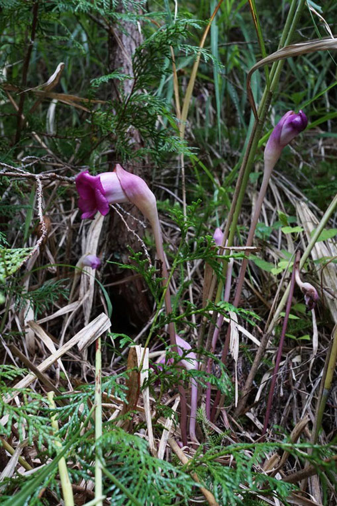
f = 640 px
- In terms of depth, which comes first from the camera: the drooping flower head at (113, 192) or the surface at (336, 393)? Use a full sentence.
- Comparing the drooping flower head at (113, 192) with the surface at (336, 393), the nearer to the camera is the drooping flower head at (113, 192).
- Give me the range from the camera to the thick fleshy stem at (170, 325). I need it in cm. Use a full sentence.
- Measured from the camera, the thick fleshy stem at (170, 325) is 41.9cm away.
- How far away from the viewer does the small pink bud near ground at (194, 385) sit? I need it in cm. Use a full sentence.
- In this image, the depth of the small pink bud near ground at (194, 385) is roughly 42.5cm.
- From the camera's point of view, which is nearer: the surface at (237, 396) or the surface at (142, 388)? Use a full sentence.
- Between the surface at (142, 388) and the surface at (237, 396), the nearer to the camera turns out to be the surface at (142, 388).
